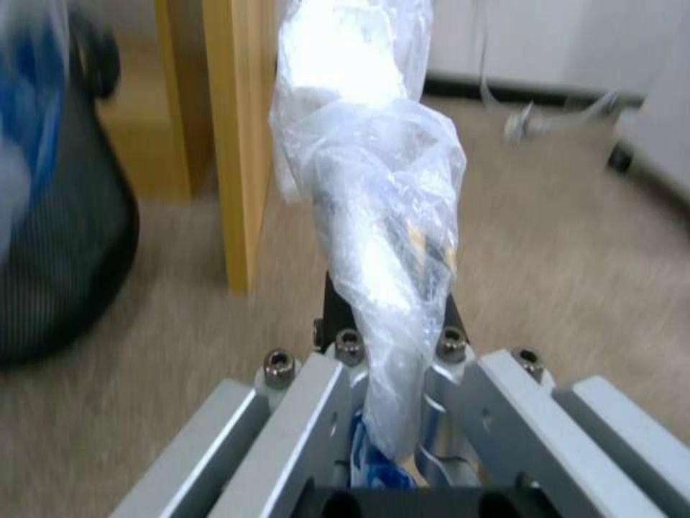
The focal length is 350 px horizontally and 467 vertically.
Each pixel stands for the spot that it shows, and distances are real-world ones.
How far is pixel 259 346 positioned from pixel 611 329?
39.4 centimetres

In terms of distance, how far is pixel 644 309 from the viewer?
0.42 m

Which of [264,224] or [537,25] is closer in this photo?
[264,224]

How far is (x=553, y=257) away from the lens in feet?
1.57

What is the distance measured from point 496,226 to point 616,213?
23.1 centimetres

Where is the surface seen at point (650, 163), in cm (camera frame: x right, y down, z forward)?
(60.9, -14.1, 69.2)

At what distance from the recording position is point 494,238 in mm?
495

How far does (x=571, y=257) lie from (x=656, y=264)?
0.12 meters

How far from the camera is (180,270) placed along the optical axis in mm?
400

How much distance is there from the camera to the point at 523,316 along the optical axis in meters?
0.40

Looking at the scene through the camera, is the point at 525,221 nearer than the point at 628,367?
No

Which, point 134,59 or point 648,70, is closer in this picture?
point 134,59

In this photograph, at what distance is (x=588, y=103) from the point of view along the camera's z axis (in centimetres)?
95.1

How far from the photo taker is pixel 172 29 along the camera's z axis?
429mm

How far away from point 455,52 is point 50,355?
100.1cm

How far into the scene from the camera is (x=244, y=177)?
35.3 cm

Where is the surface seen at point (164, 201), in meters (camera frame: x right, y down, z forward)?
(-0.257, -0.060, 0.487)

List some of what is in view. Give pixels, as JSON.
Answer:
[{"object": "bin", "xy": [57, 216]}, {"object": "crumpled clear plastic wrapper", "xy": [371, 165]}]
